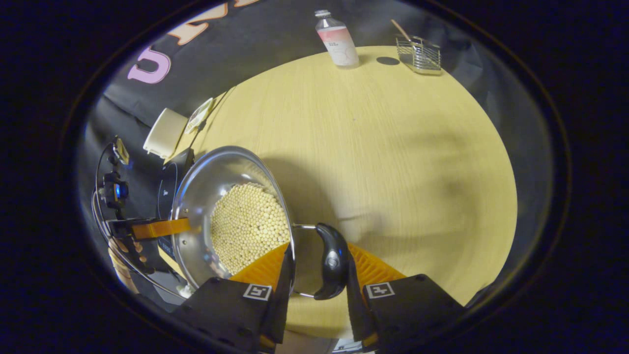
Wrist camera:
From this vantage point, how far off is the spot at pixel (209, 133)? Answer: 395mm
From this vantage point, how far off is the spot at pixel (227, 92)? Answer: 456mm
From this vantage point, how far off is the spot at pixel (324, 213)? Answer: 204mm
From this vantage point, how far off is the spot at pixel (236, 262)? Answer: 210mm
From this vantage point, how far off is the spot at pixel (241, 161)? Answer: 208mm
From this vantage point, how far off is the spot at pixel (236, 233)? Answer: 229mm
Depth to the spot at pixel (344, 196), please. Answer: 201mm
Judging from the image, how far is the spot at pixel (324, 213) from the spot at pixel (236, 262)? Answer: 181mm
